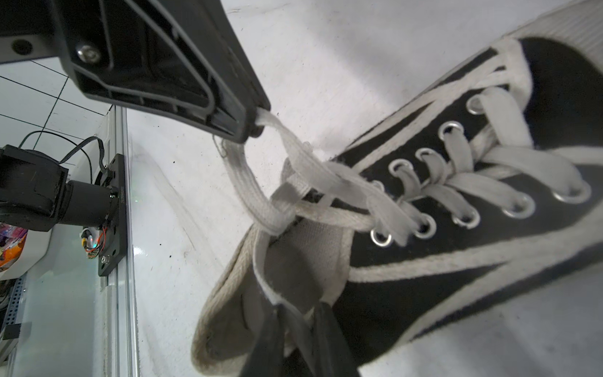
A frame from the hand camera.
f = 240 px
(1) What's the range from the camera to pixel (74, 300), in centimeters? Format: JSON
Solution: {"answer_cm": 42.0}
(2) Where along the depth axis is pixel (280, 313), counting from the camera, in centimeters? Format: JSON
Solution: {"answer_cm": 8.8}
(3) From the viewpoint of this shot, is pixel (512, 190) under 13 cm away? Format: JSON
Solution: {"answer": true}
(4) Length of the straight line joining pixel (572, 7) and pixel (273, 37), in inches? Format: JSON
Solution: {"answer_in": 9.3}
